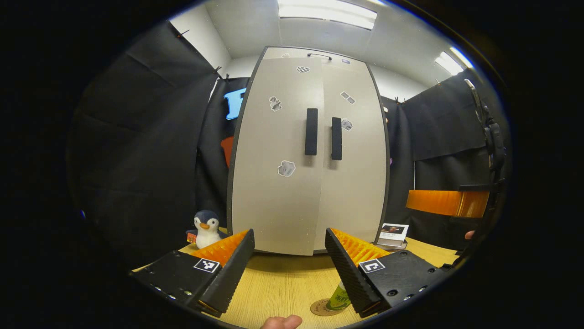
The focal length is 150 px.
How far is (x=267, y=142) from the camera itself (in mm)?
417

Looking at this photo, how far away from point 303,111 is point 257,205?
34.3cm

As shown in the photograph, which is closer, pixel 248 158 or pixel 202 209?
pixel 248 158

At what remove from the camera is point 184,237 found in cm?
67.4

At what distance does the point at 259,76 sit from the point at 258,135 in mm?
288

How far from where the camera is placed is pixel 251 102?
43.9cm

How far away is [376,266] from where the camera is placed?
0.062 m

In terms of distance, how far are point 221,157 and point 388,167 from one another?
41.91 inches

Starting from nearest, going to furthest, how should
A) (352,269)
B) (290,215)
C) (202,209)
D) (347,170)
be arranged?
(352,269)
(290,215)
(347,170)
(202,209)

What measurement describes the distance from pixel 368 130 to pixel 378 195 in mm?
266

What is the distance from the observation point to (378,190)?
1.519ft

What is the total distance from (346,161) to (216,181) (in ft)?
3.107

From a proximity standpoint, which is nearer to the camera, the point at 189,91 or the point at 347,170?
the point at 347,170

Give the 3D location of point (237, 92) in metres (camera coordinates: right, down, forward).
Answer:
(-0.521, -0.771, 1.102)

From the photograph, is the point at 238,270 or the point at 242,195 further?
the point at 242,195

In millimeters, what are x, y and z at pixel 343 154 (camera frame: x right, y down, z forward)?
(156, -48, 456)

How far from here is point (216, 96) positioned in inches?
42.19

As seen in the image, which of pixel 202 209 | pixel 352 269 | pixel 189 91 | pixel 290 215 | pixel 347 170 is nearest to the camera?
pixel 352 269

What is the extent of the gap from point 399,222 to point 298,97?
4.551 feet

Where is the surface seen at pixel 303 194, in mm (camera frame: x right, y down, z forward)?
(23, 84, 389)

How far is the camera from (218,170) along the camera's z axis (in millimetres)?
1010

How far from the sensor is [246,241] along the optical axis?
120mm

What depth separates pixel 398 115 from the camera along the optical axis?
1.013 meters
